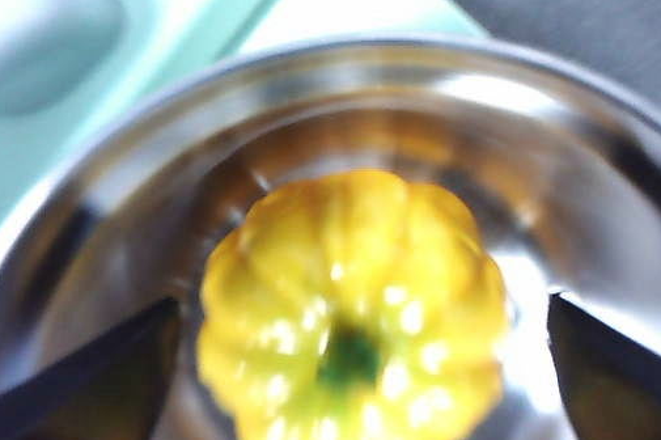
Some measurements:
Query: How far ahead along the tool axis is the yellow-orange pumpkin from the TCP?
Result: 0.5 cm
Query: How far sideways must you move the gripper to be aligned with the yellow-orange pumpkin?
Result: 0.3 cm to the left
